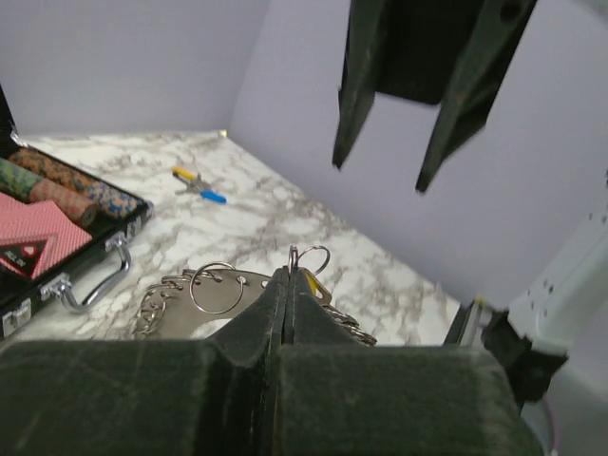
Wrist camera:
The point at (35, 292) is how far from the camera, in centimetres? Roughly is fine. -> approximately 34 centimetres
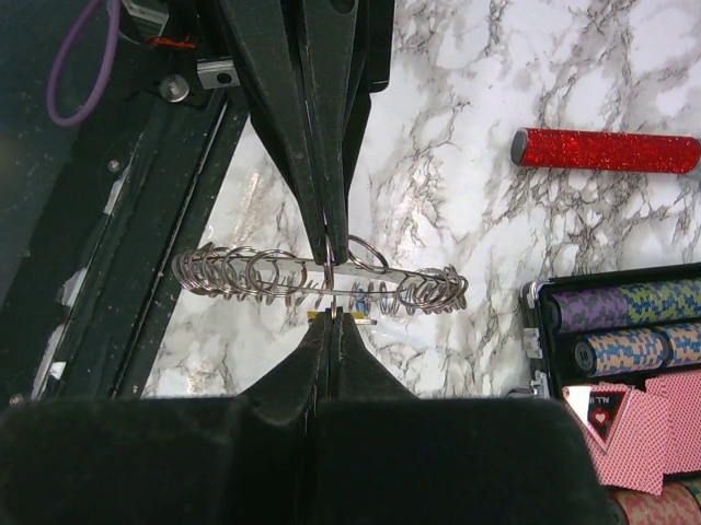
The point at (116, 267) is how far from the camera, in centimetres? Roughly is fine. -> approximately 42 centimetres
